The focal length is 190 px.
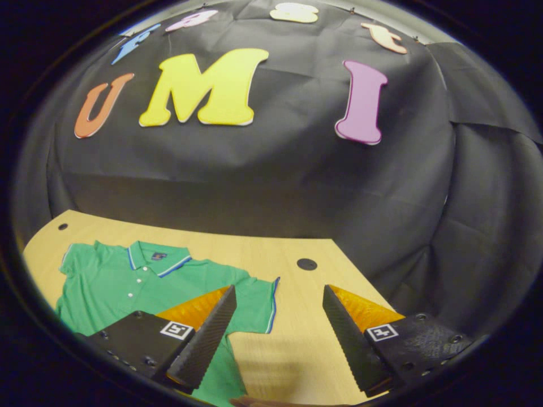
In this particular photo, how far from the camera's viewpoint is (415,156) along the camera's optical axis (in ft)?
1.453

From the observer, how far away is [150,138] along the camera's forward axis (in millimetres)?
397

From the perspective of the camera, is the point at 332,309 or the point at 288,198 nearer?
the point at 332,309

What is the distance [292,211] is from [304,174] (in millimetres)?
123

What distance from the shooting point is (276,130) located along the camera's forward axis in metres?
0.427

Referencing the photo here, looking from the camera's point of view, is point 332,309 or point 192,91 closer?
point 332,309

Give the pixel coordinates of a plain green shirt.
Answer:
[110, 286]

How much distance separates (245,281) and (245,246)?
0.479 ft

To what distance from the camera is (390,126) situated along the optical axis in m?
0.423

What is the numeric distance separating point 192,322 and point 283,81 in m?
0.558

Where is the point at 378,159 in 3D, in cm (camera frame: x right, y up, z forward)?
(31.7, 15.2, 46.1)

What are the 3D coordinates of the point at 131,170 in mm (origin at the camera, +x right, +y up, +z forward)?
(-415, 111, 409)

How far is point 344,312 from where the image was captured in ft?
0.287

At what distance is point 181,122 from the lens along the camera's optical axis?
1.311ft

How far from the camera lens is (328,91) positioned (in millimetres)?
395

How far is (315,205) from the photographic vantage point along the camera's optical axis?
20.33 inches

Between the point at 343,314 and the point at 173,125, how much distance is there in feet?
1.784
